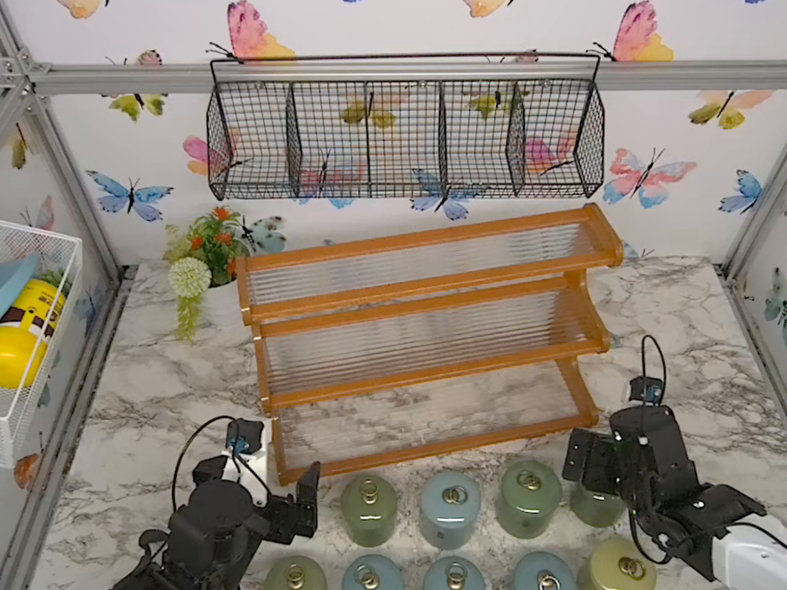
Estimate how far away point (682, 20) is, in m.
0.92
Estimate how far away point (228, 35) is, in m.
0.93
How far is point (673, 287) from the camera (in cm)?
121.6
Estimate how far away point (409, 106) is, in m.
0.97
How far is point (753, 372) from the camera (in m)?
1.09
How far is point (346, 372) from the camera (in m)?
0.91
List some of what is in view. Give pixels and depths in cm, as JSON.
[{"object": "yellow-green canister", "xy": [622, 573], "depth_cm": 78.7}, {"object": "yellow bottle", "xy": [12, 355], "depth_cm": 71.2}, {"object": "artificial flower plant", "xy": [217, 237], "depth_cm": 105.8}, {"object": "wooden three-tier shelf", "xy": [466, 337], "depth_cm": 94.4}]
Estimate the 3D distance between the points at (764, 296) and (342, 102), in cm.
82.9
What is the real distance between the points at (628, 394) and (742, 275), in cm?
62.8
